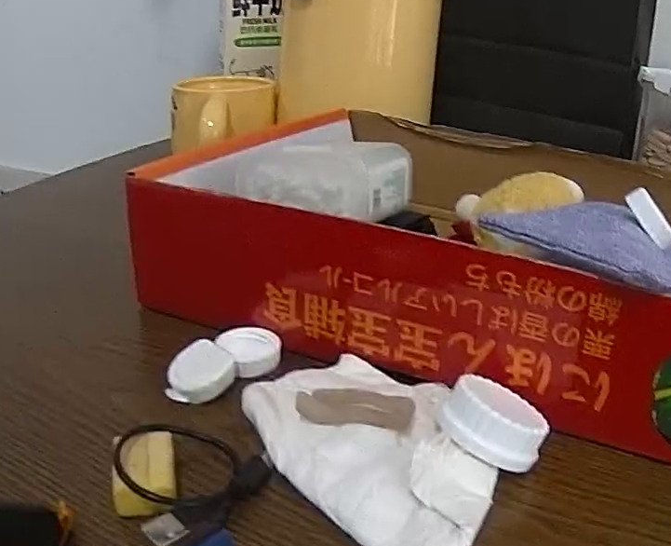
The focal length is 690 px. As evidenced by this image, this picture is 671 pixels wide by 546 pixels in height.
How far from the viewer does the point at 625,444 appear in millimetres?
246

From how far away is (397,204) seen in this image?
0.371 meters

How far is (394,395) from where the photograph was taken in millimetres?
254

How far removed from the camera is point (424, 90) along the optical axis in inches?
23.50

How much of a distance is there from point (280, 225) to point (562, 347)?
12.5 cm

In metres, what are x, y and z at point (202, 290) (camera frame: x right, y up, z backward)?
(-0.064, -0.007, -0.331)

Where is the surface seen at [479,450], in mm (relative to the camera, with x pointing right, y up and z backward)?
(49, -60, -227)

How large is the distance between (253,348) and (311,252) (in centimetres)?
5.0

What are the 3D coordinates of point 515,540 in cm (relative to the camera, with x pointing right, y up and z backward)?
(5.7, -8.7, -20.8)

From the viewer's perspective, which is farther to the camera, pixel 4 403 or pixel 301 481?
pixel 4 403

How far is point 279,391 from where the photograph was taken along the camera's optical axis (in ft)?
0.890

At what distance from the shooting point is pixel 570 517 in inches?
8.53

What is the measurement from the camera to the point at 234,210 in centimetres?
30.0

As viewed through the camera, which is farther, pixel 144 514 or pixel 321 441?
pixel 321 441

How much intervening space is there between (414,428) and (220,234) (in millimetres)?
127

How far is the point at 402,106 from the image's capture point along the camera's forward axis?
58.4 centimetres

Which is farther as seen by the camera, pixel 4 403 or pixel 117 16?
pixel 117 16

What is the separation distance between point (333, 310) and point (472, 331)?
0.062 m

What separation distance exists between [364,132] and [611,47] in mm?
250

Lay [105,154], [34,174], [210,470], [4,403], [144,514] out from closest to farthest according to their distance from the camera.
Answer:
[144,514] < [210,470] < [4,403] < [105,154] < [34,174]

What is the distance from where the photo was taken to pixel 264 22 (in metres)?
0.688

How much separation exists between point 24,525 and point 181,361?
0.405ft

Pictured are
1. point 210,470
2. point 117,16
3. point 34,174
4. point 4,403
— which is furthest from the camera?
point 34,174
